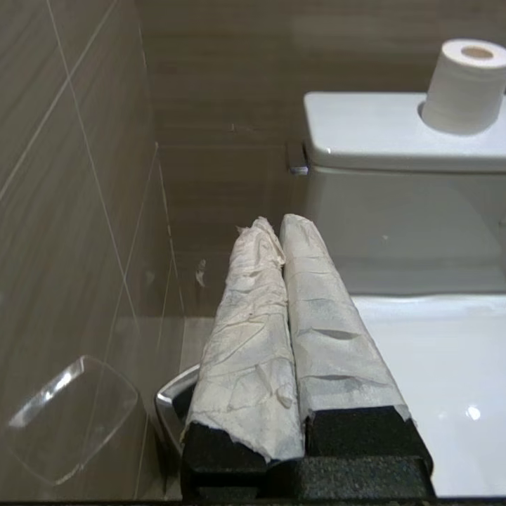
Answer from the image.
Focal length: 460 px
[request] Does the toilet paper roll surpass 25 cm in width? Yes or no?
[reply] No
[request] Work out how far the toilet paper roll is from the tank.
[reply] 16.7 cm
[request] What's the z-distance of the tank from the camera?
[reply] 66.7 cm
